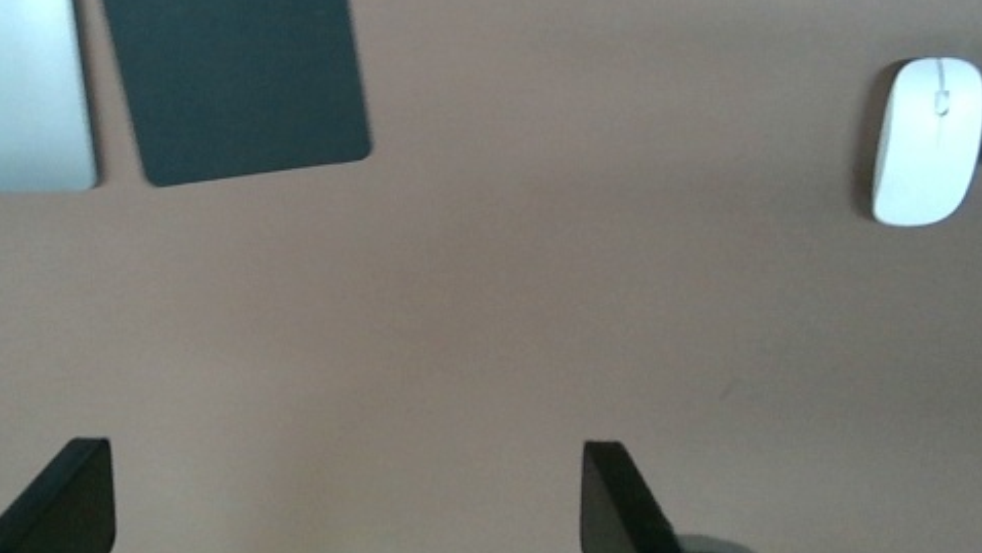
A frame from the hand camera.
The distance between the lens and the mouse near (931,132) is 50.5 cm.
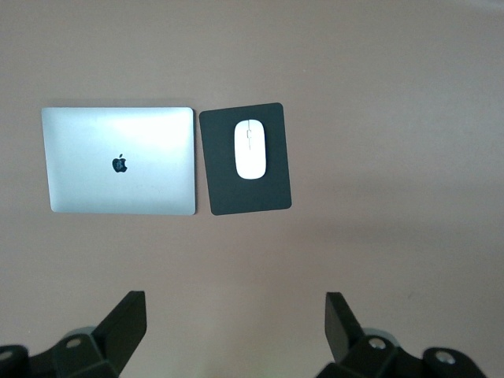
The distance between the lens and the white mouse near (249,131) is 57.9 cm.
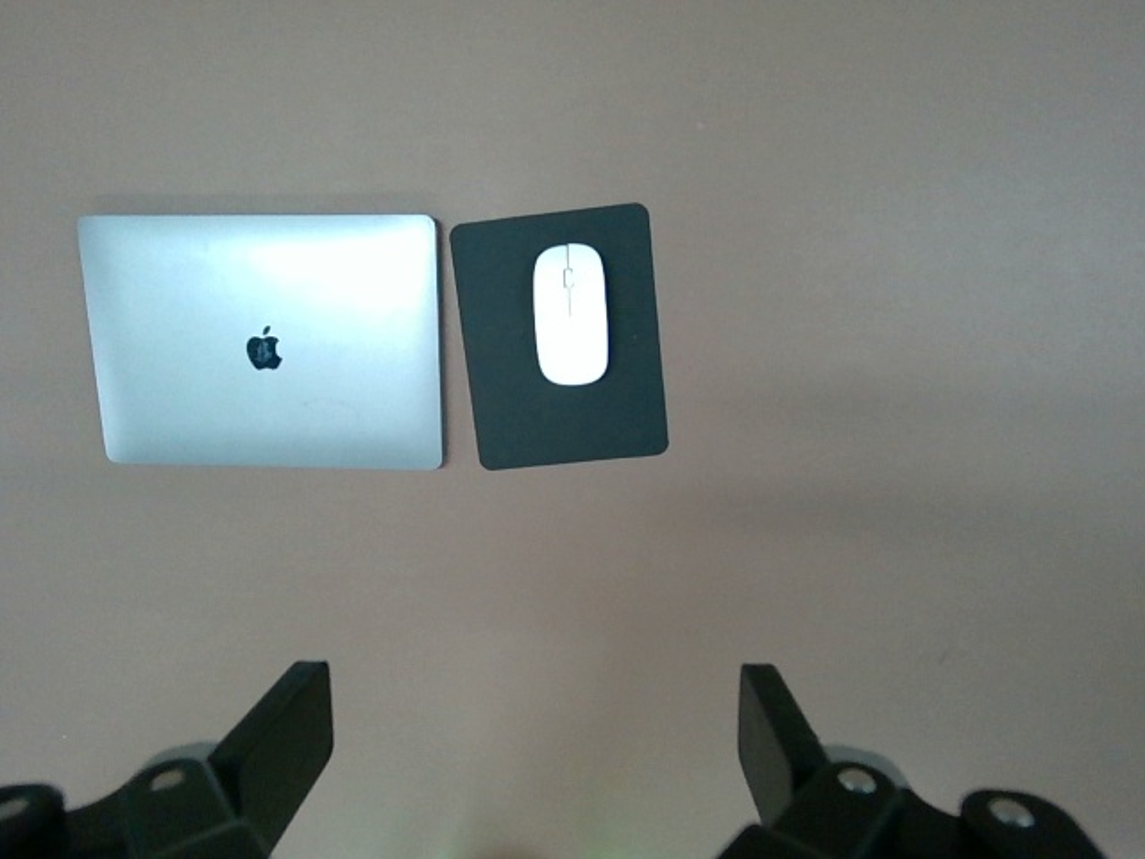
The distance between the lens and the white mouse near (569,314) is 55.9 cm.
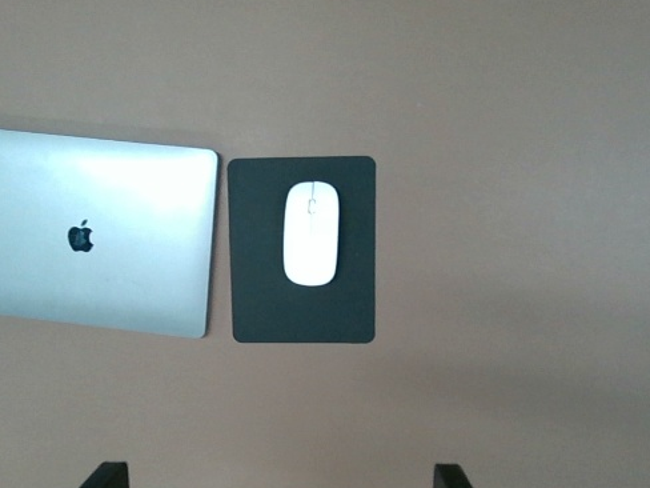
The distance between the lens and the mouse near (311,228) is 55.9 cm.
